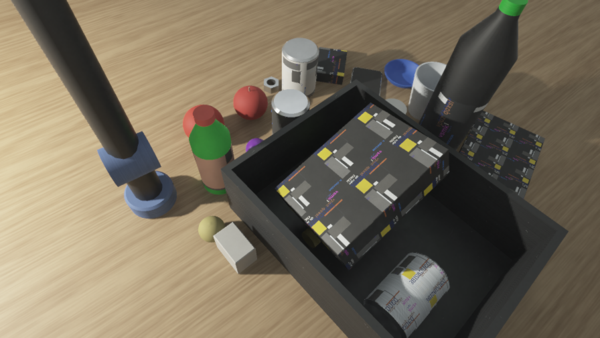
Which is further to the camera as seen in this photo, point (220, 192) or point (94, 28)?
point (94, 28)

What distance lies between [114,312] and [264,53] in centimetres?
62.1

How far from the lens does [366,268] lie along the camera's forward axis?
1.892 feet

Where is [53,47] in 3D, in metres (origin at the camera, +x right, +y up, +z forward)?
(-0.262, 0.129, 0.382)

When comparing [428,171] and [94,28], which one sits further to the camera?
[94,28]

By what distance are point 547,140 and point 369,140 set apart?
0.469 meters

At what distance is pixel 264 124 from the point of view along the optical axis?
2.429 feet

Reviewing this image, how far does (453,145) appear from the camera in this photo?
66.7 centimetres

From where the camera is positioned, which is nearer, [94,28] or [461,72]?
[461,72]

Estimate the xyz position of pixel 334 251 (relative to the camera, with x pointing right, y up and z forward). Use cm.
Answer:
(4.4, -10.6, 46.0)

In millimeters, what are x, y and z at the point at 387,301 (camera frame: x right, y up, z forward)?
(117, -177, 479)

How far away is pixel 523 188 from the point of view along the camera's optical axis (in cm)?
65.1

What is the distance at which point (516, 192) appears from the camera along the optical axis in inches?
25.42

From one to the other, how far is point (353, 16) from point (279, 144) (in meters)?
0.562

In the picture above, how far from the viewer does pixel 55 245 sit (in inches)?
22.71

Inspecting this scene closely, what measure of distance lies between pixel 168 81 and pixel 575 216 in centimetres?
85.3

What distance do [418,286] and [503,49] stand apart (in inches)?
13.77

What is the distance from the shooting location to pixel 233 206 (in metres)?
0.604

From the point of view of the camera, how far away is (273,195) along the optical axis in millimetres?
644

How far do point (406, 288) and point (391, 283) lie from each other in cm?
2.2

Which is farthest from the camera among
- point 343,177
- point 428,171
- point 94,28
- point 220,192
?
point 94,28

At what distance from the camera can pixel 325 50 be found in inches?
33.11

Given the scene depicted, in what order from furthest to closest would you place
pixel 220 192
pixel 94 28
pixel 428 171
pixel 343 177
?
pixel 94 28
pixel 220 192
pixel 343 177
pixel 428 171
